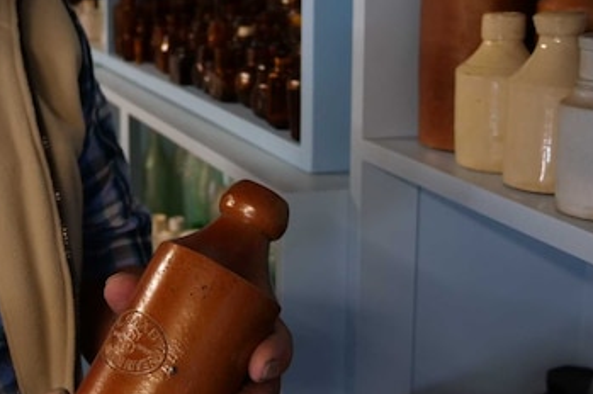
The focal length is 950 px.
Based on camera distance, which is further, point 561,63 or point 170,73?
point 170,73

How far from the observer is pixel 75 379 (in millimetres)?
1017

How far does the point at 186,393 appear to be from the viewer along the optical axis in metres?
0.72

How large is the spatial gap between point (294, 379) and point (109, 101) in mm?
996

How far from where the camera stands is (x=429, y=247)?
1.14 meters

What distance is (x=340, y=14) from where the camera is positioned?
1.12 metres

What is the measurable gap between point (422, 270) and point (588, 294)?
0.22 m

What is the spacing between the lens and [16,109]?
98 centimetres

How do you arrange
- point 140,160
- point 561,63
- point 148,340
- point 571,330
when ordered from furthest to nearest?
point 140,160, point 571,330, point 561,63, point 148,340

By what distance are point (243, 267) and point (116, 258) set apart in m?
0.41

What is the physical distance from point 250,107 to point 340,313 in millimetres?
395

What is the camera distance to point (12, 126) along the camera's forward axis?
3.21ft

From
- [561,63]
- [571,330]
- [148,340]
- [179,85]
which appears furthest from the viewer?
[179,85]

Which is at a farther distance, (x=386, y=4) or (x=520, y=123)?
(x=386, y=4)

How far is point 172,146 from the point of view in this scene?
2093mm

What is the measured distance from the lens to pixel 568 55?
2.78 ft

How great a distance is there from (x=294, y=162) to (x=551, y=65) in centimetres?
42

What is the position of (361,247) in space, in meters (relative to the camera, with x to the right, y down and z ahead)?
(0.07, 0.06, 1.12)

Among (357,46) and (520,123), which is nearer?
(520,123)

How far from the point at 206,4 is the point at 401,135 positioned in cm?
76

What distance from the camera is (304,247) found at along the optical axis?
3.64 feet

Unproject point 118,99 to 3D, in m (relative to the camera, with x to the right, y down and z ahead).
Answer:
(-0.35, -0.19, 1.87)

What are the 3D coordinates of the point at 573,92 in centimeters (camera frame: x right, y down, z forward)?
(22, -9, 81)
